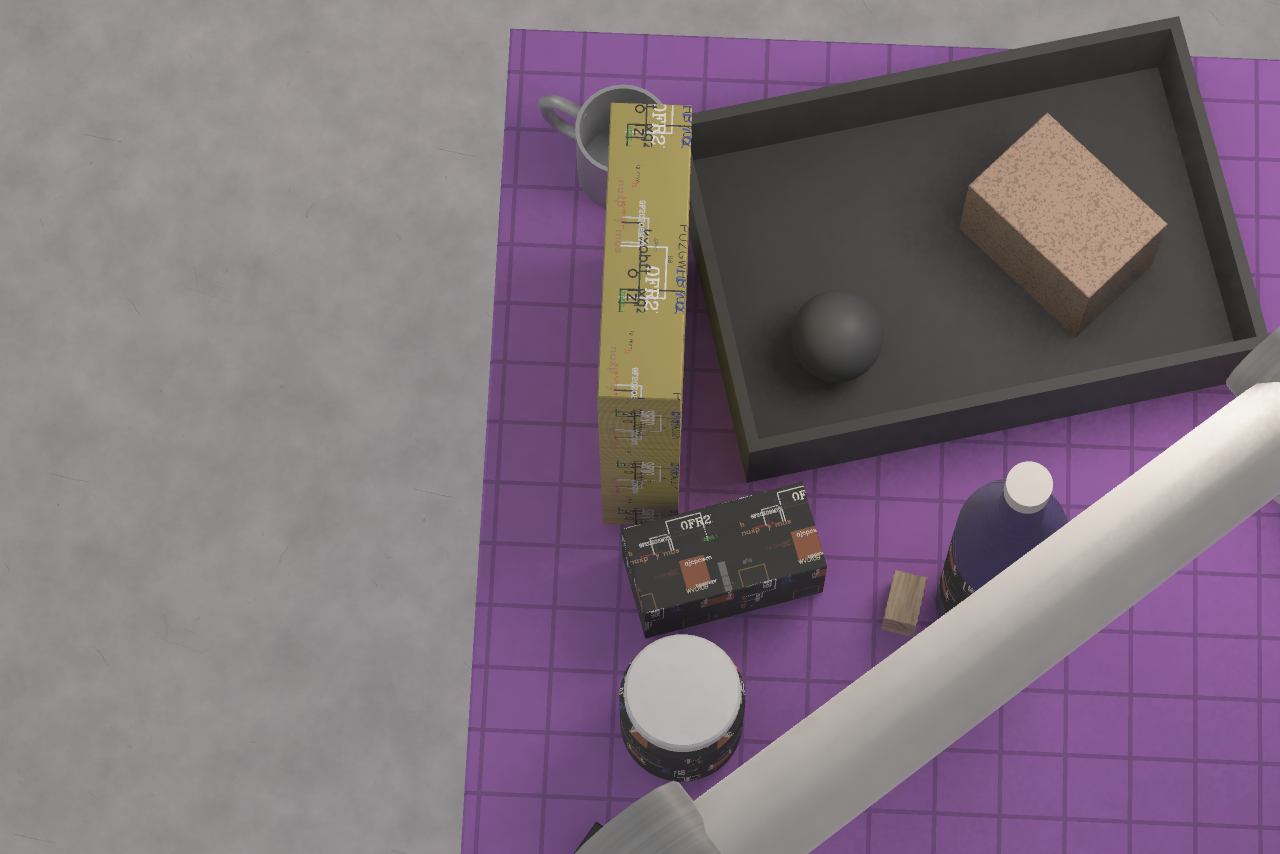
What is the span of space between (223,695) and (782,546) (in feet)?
3.707

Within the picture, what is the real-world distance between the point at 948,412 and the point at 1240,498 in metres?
0.472

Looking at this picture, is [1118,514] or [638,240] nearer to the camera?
[1118,514]

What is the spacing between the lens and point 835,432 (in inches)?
102.99

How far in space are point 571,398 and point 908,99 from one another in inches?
13.11

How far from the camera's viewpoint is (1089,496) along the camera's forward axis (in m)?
2.679

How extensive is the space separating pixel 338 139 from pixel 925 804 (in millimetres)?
1377

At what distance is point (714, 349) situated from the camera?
2.714 m

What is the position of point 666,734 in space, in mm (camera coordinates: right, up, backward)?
(18, -209, -2525)

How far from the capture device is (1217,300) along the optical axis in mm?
2721

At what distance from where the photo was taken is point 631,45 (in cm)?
278.6

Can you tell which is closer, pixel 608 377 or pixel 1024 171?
pixel 608 377

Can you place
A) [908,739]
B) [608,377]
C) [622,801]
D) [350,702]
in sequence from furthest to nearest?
[350,702] > [622,801] > [608,377] > [908,739]

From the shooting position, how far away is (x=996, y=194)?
2.651 metres

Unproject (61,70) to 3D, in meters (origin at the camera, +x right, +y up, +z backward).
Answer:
(-0.591, 0.364, -3.787)

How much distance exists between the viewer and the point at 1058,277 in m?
2.647

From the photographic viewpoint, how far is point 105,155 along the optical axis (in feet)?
12.333
